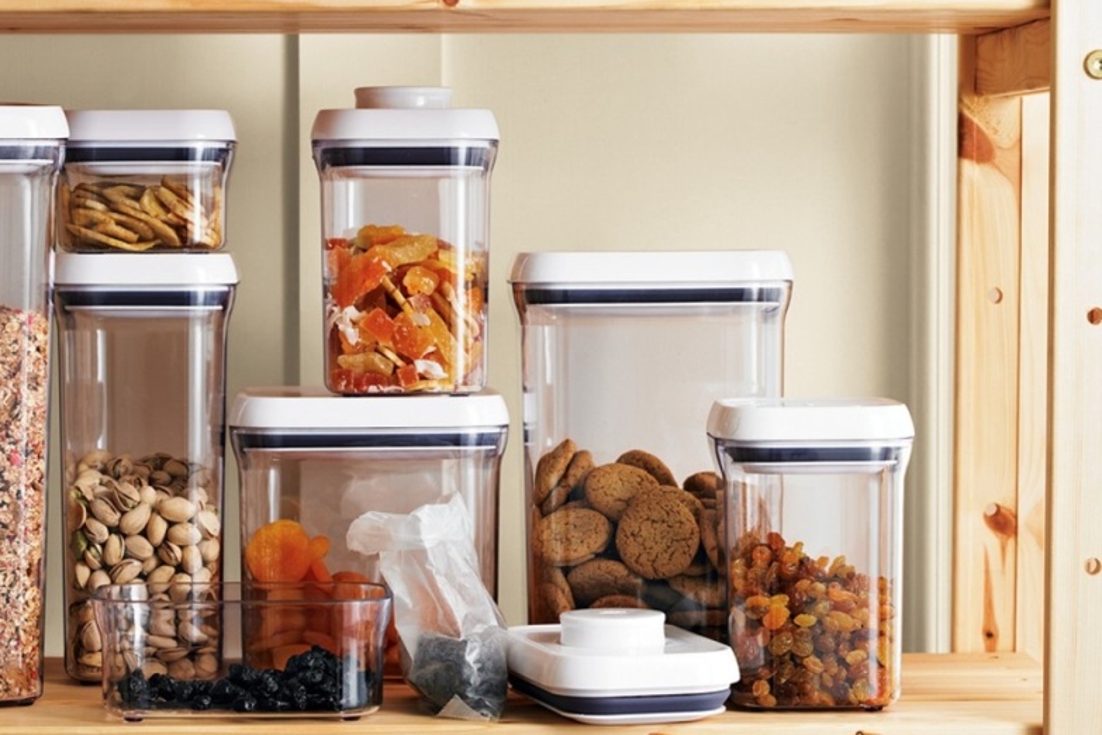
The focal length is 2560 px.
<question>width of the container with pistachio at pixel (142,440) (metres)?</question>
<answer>0.09 metres</answer>
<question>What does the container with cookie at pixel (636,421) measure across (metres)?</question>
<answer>0.14 metres</answer>
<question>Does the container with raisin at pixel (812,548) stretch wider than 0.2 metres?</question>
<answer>No</answer>
